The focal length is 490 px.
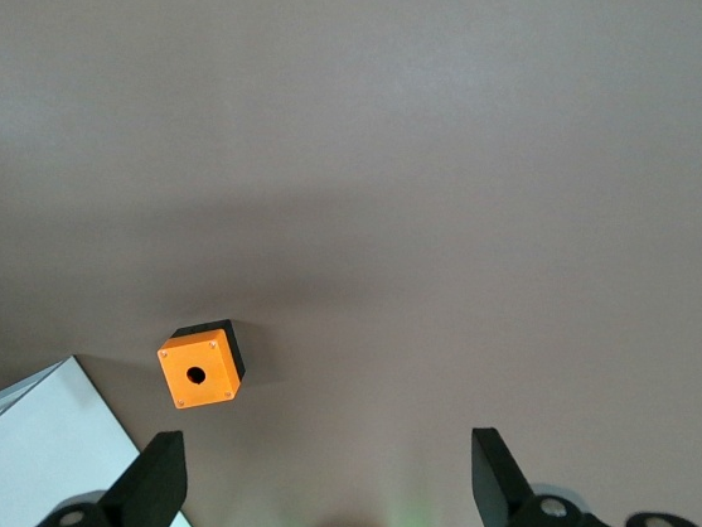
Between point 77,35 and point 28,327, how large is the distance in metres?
0.358

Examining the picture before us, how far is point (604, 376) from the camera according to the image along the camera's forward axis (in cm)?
62.5

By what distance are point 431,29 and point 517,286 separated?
312 mm

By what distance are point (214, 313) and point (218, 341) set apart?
0.058 metres

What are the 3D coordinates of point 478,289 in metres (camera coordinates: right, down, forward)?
(0.156, 0.032, 0.595)

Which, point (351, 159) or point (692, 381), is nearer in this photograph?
point (351, 159)

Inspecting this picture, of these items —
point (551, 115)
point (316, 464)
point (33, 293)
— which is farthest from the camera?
point (316, 464)

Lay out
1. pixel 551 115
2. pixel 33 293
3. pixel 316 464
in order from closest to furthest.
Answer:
pixel 551 115, pixel 33 293, pixel 316 464

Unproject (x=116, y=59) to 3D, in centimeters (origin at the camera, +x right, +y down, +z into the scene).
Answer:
(-25.6, -22.2, 53.1)

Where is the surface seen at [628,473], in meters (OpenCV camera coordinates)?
(0.385, 0.291, 0.665)

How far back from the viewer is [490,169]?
1.820 feet

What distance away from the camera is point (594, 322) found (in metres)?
0.604

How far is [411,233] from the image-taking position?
22.75 inches

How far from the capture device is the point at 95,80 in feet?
1.764

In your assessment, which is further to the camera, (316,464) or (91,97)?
(316,464)

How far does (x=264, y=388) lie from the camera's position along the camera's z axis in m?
0.639

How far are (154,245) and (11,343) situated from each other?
0.236 meters

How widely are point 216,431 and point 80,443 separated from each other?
161 mm

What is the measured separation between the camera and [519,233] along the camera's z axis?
0.575 m

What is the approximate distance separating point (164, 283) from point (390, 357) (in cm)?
29.5

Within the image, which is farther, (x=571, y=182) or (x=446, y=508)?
(x=446, y=508)

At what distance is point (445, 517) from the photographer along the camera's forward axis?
69.1cm

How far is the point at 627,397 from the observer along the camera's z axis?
24.91 inches
